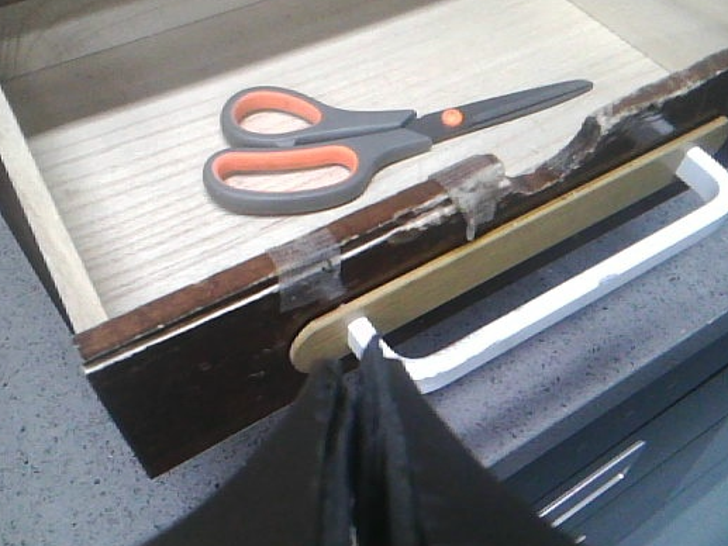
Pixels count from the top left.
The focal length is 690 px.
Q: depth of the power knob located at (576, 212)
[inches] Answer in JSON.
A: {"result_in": null}
Q: how far away is the white handle located at (586, 276) from the spot at pixel (503, 491)
[inches] Answer in JSON.
A: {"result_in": 6.9}
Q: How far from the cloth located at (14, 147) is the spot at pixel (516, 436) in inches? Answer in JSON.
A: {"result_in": null}
